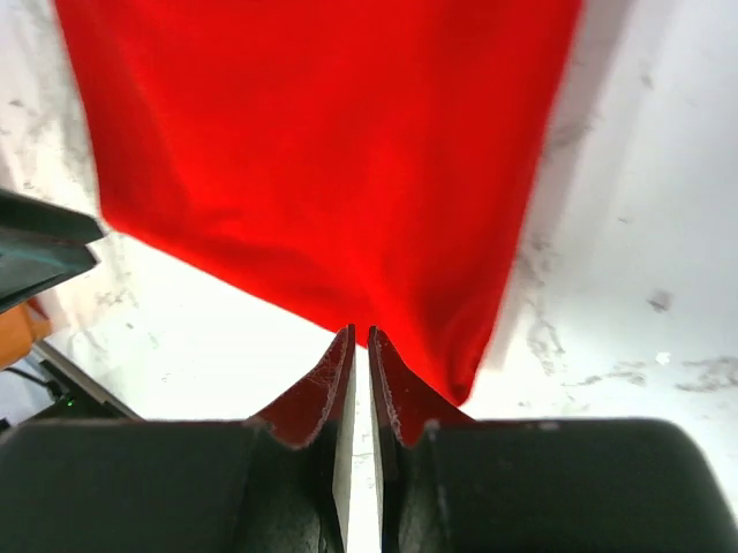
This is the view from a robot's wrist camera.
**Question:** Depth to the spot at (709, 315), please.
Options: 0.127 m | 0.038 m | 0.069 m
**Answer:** 0.127 m

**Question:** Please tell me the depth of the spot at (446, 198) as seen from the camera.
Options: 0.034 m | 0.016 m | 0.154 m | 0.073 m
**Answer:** 0.154 m

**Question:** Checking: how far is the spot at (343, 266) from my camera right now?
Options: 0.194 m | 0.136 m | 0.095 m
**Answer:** 0.194 m

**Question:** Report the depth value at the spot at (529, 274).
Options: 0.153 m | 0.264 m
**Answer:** 0.153 m

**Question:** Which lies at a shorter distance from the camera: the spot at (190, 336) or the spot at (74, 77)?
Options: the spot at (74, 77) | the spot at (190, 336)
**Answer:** the spot at (74, 77)

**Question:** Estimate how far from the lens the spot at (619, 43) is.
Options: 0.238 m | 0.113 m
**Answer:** 0.113 m

